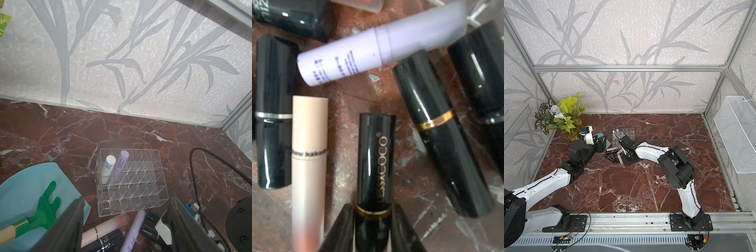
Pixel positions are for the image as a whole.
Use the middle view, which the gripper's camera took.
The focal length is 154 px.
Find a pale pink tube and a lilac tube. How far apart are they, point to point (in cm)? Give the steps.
Pale pink tube: at (309, 164), depth ~ 8.2 cm
Lilac tube: at (382, 51), depth ~ 7.4 cm
Offset in the image plane ~ 6.5 cm
Depth offset = 8.2 - 7.4 = 0.8 cm
Distance = sqrt(offset in the image plane**2 + depth offset**2) = sqrt(6.5**2 + 0.8**2) = 6.5 cm
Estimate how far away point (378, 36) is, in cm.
7.3
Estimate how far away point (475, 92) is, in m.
0.072
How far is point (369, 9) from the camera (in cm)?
8.0
